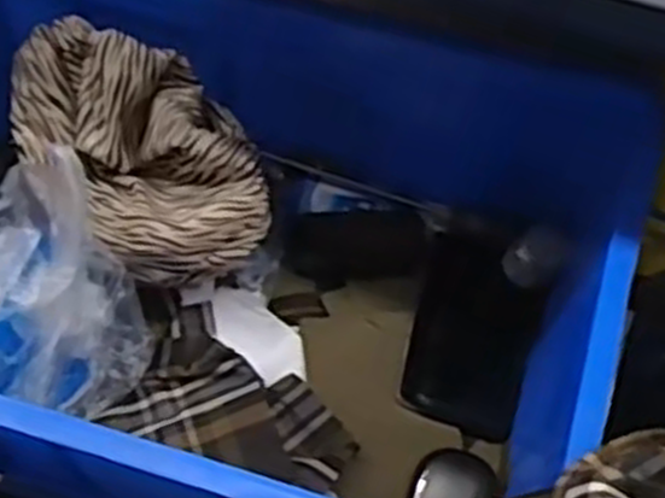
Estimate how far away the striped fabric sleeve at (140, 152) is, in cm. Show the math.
Edges: (34, 27), (247, 262)
Actual size ≈ 23.9 cm
Size in pixels = √((247 - 34)² + (262 - 27)²) = 317 px
Focal length ≈ 960 px
Depth = focal length × actual size / size in pixels = 960 × 23.9 / 317 = 72.4 cm
